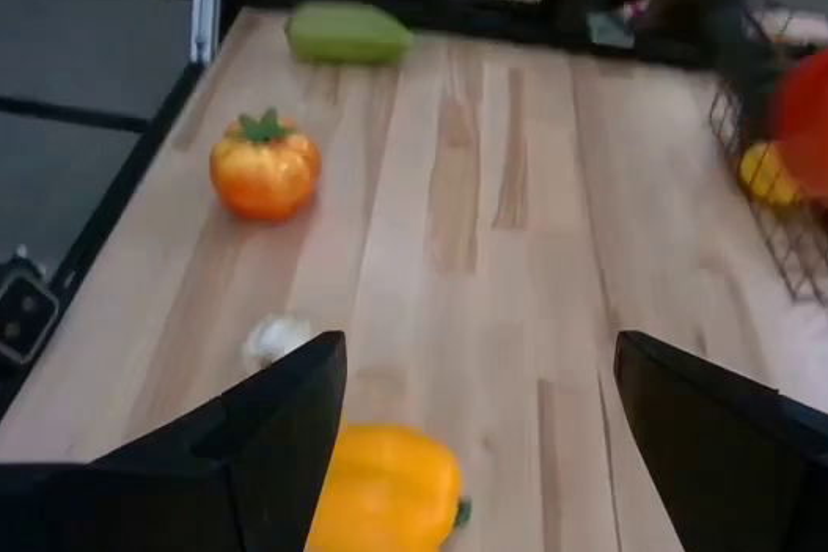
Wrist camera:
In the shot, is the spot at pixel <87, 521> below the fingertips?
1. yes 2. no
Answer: 1
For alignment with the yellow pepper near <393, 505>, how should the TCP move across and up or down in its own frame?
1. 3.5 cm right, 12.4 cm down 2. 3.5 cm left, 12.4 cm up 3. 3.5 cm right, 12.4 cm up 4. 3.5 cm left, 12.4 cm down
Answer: 4
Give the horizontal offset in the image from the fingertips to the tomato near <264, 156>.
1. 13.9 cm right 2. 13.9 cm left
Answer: 2
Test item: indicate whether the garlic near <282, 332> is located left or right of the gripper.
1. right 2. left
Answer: 2
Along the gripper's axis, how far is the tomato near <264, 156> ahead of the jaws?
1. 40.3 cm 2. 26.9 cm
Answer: 2
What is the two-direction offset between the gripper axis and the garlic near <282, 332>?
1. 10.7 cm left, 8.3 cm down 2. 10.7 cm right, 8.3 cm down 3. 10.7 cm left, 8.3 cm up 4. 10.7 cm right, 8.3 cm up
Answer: 1
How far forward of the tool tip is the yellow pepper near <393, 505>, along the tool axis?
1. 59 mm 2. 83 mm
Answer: 2
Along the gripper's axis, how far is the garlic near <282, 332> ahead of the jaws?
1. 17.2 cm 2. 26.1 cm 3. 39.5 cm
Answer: 1
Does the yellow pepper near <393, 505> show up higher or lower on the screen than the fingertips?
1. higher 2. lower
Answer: 2
